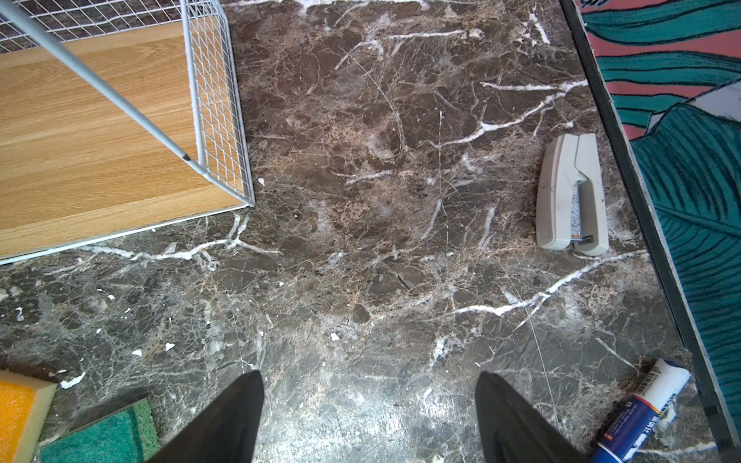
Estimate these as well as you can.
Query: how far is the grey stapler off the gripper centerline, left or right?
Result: Right: 18.1 centimetres
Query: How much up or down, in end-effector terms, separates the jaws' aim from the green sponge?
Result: Down: 13.8 centimetres
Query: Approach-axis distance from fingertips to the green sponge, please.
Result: 5.5 centimetres
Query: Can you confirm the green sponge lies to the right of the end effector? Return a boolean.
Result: False
